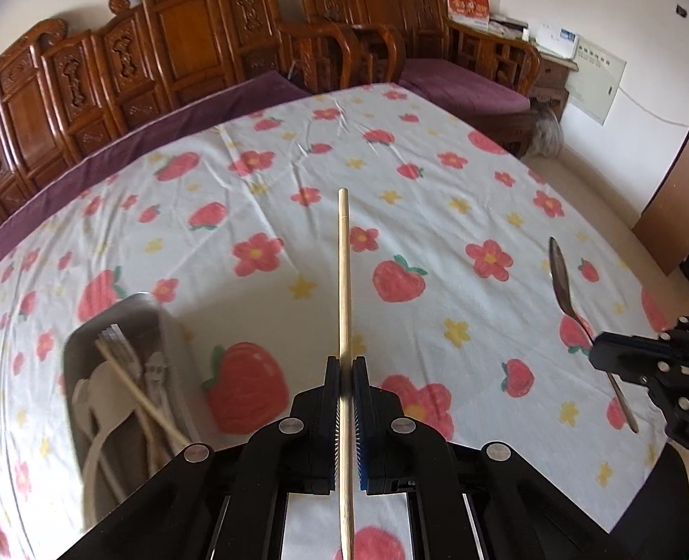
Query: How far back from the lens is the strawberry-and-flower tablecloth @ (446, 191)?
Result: 36.1 centimeters.
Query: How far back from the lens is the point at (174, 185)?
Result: 39.0 centimeters.
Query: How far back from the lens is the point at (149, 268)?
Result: 30.1 centimeters.
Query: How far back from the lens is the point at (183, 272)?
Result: 29.6 centimeters.
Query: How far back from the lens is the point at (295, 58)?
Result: 84.5 centimeters.
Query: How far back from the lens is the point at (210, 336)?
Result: 25.4 centimeters.
